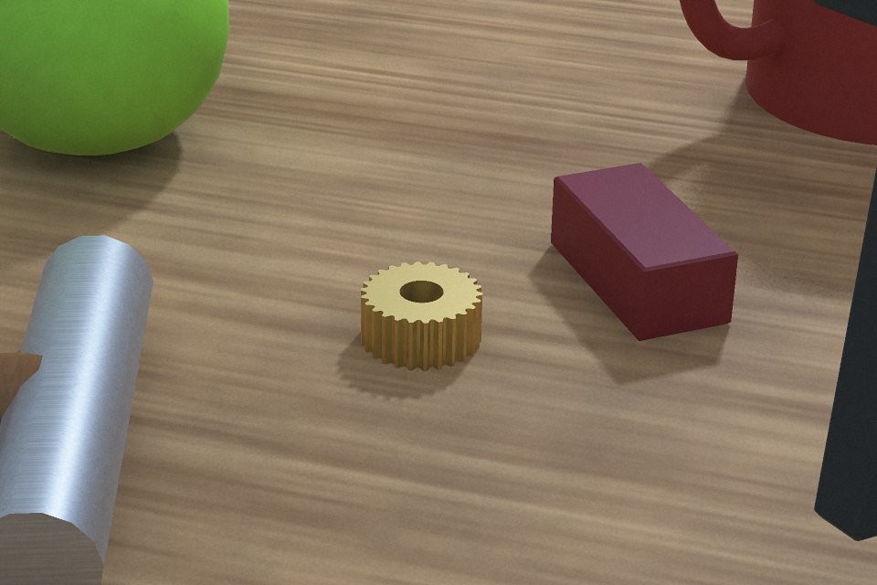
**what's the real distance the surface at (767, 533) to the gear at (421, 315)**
~10.0 cm

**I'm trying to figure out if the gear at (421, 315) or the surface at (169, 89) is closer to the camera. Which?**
the gear at (421, 315)

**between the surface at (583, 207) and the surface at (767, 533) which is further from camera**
the surface at (583, 207)

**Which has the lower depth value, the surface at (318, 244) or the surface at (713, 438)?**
the surface at (713, 438)

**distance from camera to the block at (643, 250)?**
~46.1 cm

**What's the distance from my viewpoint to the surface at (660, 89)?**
~59.6 cm

